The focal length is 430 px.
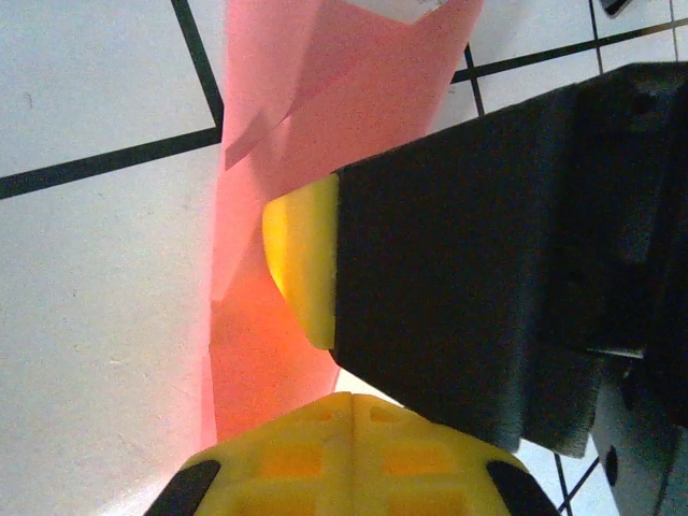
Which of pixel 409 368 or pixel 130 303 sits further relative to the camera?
pixel 130 303

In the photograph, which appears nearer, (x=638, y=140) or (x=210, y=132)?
(x=638, y=140)

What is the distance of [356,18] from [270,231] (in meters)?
0.075

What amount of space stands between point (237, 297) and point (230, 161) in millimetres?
34

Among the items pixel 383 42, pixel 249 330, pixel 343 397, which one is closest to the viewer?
pixel 343 397

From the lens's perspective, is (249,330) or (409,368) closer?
(409,368)

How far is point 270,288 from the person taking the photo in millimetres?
113

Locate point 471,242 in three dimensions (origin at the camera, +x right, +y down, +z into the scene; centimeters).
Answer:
(1.9, -0.3, 6.2)

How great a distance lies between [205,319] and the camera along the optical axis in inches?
4.10

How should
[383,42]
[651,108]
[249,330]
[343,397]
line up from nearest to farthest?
[651,108] → [343,397] → [249,330] → [383,42]

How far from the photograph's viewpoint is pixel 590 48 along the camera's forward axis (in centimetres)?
20.5

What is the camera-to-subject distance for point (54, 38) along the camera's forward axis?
0.280 feet

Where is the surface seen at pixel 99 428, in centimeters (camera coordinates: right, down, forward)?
(-5.3, 3.7, 9.2)

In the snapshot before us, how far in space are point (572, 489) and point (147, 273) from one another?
21.9 cm

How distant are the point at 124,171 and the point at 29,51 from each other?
0.090 feet

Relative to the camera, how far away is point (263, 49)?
0.362 ft

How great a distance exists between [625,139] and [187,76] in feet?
0.298

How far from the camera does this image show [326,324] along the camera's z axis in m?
0.079

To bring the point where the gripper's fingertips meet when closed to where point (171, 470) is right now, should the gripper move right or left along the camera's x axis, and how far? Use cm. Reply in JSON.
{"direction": "left", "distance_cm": 4.2}

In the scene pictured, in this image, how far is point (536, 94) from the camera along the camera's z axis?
0.180m

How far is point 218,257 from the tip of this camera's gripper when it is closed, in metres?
0.049

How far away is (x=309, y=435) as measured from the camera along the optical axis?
72 mm

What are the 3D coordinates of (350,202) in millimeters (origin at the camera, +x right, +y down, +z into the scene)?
(1, -9, 70)

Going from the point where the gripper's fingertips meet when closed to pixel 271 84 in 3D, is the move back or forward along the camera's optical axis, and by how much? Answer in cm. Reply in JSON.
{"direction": "forward", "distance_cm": 1.8}

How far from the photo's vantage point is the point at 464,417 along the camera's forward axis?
0.067 metres

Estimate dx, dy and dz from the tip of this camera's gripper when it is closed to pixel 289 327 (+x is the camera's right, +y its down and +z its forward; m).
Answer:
(-0.016, -0.016, 0.023)
